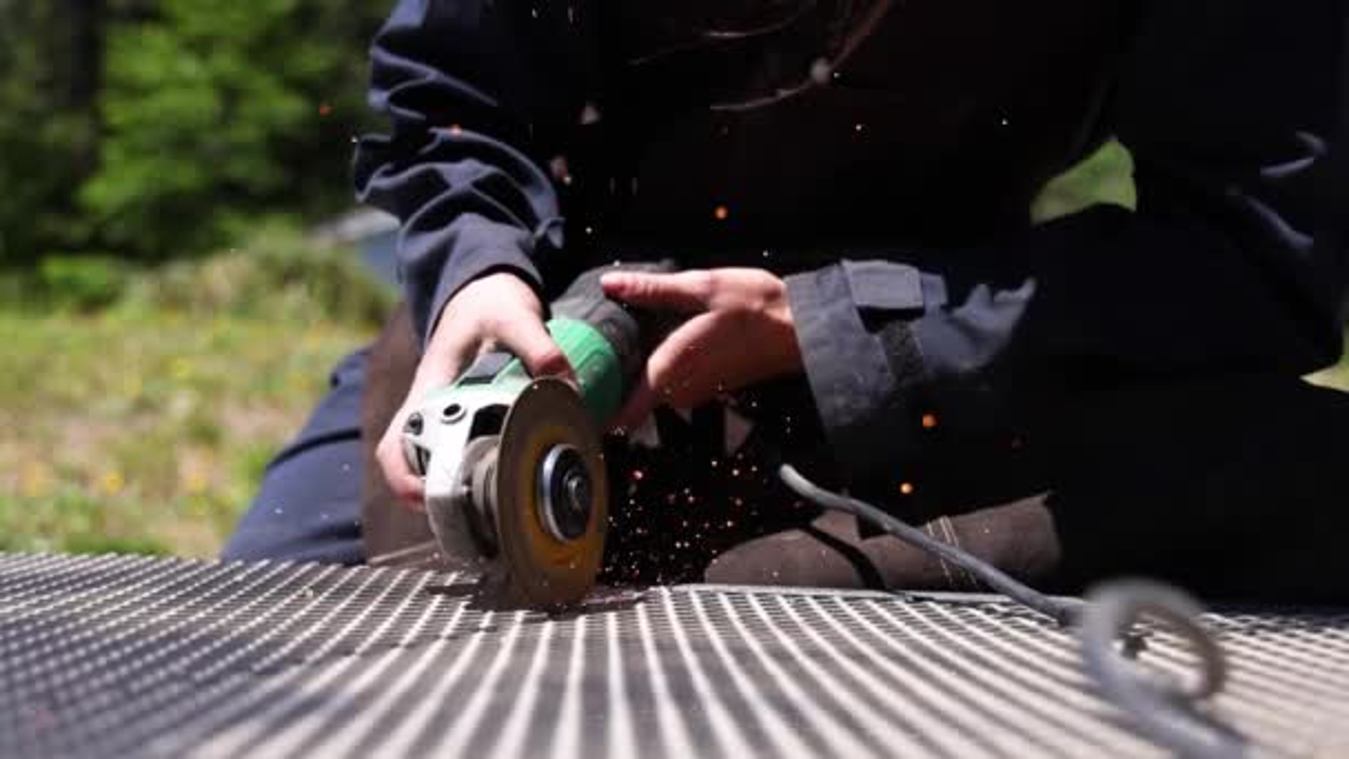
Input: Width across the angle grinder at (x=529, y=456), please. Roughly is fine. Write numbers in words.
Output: one hundred eleven millimetres
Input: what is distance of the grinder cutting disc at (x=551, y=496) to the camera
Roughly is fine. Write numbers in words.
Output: one thousand one hundred thirty-nine millimetres
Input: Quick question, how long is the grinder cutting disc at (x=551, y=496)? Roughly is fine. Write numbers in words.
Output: one hundred twenty-two millimetres
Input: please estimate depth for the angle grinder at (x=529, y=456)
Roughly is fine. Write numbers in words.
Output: one thousand one hundred twenty-six millimetres
